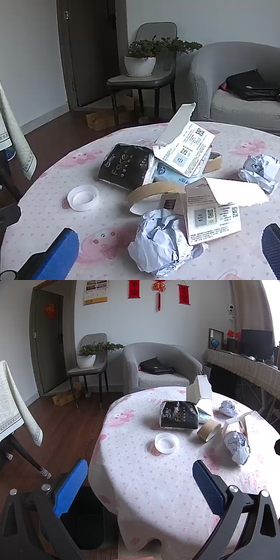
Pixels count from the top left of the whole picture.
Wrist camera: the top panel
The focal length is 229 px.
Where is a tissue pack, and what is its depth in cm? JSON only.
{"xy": [125, 168], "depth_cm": 27.8}
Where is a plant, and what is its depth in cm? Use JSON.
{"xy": [145, 48], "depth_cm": 128.0}
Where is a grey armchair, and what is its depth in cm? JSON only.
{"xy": [258, 110], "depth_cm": 103.2}
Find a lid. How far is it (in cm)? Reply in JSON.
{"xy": [83, 198], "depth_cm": 26.6}
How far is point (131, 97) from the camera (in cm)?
191.4
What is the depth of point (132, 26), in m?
1.65
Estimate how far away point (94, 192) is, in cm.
27.3
